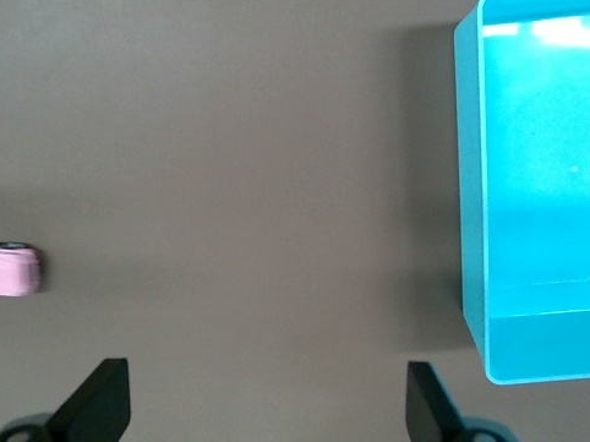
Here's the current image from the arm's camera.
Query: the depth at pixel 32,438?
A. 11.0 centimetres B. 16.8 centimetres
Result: A
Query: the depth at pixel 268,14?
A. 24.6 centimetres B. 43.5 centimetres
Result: B
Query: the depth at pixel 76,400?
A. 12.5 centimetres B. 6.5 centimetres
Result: A
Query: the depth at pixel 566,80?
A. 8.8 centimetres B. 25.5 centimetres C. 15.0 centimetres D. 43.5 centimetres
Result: D
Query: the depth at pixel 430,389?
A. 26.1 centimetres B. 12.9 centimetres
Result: B
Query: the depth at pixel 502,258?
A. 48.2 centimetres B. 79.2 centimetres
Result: A
